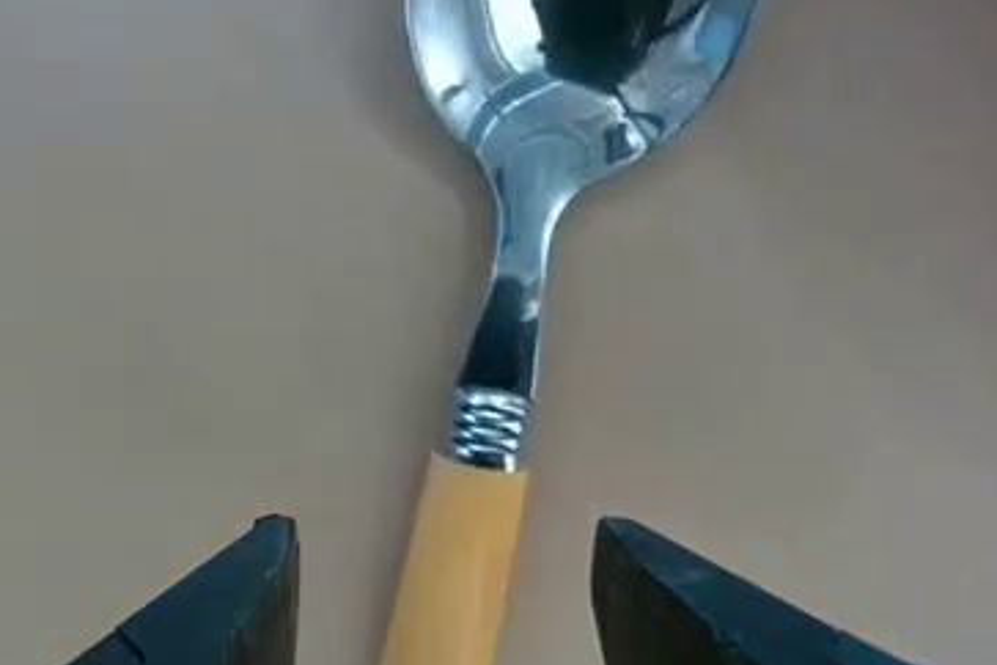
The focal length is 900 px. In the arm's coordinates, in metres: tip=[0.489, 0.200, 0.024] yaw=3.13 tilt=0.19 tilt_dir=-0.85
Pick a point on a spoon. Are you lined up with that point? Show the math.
Spoon: at (454, 611)
Where the gripper would land: (474, 539)
Offset right in the picture ≈ -0.002 m
Offset up in the picture ≈ -0.010 m
Picture right, in the arm's axes = (cos(yaw), sin(yaw)) = (cos(3.13), sin(3.13)) = (-1.000, 0.012)
Picture up, in the arm's axes = (-sin(yaw), cos(yaw)) = (-0.012, -1.000)
Move = offset right · picture right + offset up · picture up = -0.002 · (-1.000, 0.012) + (-0.010) · (-0.012, -1.000) = (0.002, 0.010) m
Goal = tip + move = (0.489, 0.200) + (0.002, 0.010) = (0.491, 0.210) m
Length of the move = √(0.002² + 0.010²) = 0.010 m
Lined up (within 0.02 m)? 0.010 < 0.02, so yes
